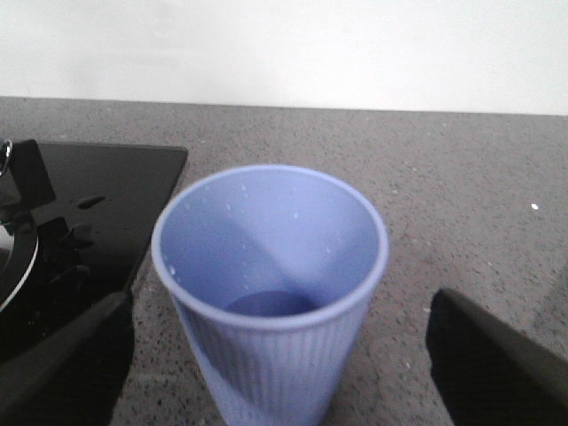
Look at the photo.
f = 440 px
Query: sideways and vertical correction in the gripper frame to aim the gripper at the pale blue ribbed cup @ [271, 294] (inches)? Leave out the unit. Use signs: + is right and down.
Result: [-0.3, 1.9]
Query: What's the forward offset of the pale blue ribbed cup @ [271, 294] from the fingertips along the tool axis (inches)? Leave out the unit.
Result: 3.5
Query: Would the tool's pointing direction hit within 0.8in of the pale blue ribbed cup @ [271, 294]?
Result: Nope.
